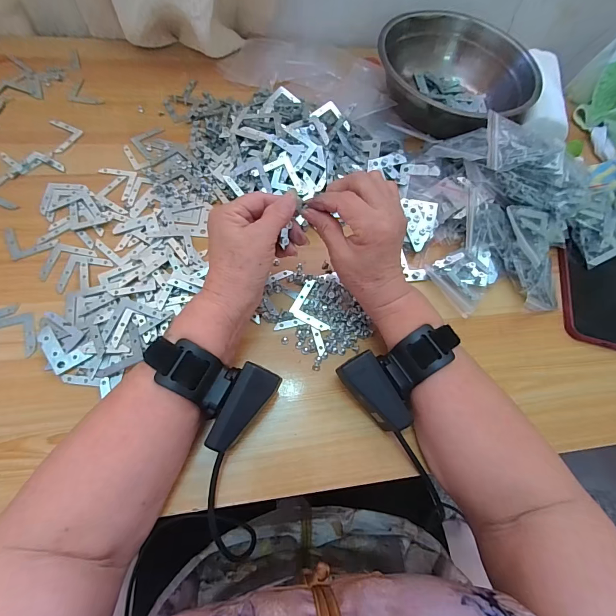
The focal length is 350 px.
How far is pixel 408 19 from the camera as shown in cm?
48.6

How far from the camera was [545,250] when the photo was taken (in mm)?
383

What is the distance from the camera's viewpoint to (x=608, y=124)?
19.77 inches

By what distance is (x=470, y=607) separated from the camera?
18.8 cm

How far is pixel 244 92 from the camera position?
1.582 ft

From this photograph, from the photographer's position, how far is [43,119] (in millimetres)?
432

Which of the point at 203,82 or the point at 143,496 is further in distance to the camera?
the point at 203,82

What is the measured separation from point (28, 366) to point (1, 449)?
0.07m

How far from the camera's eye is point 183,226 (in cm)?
37.9

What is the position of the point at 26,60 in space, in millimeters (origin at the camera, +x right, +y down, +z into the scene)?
(-388, -341, 483)

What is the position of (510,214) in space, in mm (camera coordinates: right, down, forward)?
(220, -101, 381)

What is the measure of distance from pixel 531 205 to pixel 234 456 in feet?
1.32

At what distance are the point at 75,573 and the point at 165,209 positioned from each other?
0.32 meters

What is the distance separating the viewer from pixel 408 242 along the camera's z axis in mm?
390

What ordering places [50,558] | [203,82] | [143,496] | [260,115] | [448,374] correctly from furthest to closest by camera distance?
1. [203,82]
2. [260,115]
3. [448,374]
4. [143,496]
5. [50,558]

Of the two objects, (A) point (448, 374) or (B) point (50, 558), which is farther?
(A) point (448, 374)

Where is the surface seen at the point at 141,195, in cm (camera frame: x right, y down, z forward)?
(-18.7, -12.7, 39.4)

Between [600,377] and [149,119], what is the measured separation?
23.70 inches

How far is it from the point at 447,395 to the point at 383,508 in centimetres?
33.3

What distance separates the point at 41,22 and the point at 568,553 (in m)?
0.84

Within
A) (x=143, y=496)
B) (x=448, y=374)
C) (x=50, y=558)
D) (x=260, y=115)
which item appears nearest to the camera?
(x=50, y=558)

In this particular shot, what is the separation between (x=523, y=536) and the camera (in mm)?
242
